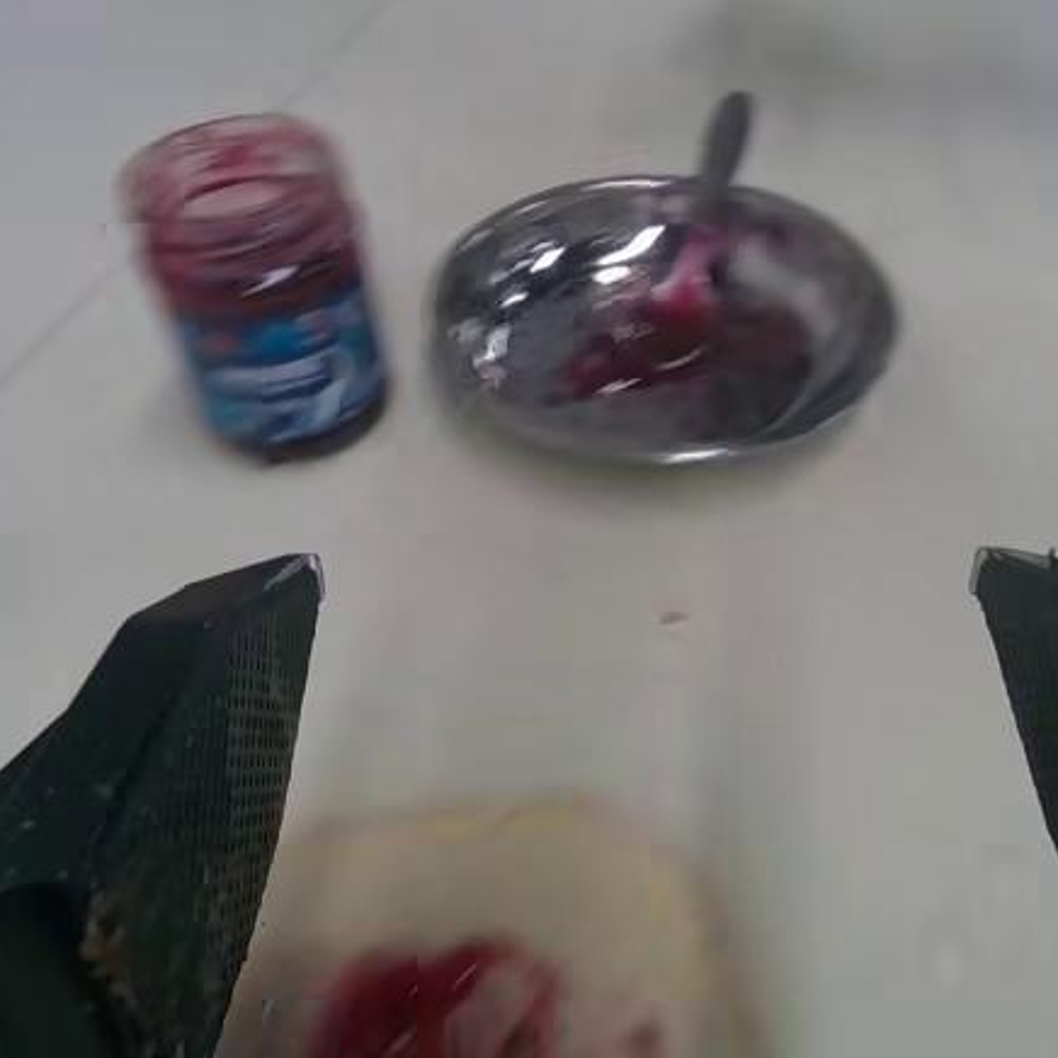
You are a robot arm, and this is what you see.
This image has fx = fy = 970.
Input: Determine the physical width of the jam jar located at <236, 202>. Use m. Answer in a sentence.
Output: The jam jar located at <236, 202> is roughly 0.049 metres across.
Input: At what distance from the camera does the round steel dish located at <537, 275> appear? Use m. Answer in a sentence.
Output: The round steel dish located at <537, 275> sits 0.302 metres from the camera.
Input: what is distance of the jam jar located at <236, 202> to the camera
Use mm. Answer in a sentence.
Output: The camera is separated from the jam jar located at <236, 202> by 226 millimetres.
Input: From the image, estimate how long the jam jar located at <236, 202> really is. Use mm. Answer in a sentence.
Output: The actual length of the jam jar located at <236, 202> is close to 89 millimetres.
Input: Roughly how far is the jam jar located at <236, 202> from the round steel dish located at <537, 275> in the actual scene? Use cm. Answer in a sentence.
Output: From the jam jar located at <236, 202> to the round steel dish located at <537, 275> it is 10.2 centimetres.
